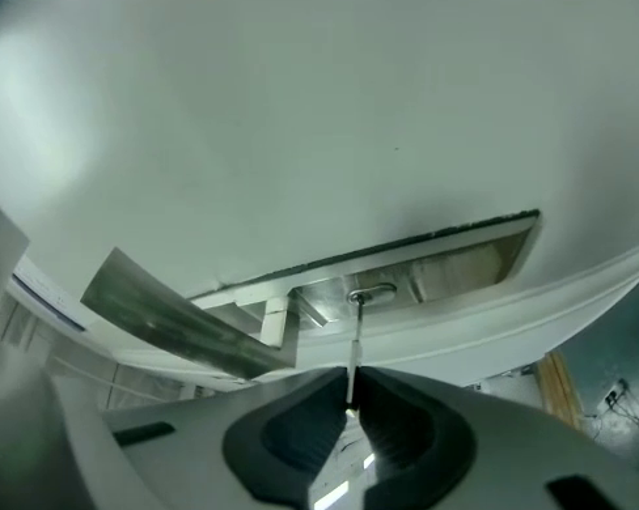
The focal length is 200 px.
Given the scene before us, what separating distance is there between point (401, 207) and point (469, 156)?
0.042m

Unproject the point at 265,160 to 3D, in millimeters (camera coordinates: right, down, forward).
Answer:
(-24, -41, 84)

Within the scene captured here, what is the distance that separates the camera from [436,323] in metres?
0.201

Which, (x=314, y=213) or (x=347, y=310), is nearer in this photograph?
(x=314, y=213)

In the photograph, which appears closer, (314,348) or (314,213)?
(314,213)

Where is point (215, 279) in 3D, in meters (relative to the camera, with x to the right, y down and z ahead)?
(-0.082, 0.018, 0.150)

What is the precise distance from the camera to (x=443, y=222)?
100 mm

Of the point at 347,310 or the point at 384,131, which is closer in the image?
the point at 384,131

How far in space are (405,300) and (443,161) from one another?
0.103 metres

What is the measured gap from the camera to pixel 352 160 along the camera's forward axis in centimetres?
8.1

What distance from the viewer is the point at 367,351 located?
24.7 centimetres

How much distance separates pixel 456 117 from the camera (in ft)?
0.200

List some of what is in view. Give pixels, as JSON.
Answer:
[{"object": "key", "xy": [355, 344]}]

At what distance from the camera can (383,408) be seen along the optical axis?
71 mm

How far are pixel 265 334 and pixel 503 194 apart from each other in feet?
0.590

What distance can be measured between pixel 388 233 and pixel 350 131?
5.9cm

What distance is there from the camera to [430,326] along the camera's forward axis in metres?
0.205

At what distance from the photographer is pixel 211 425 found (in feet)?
0.145
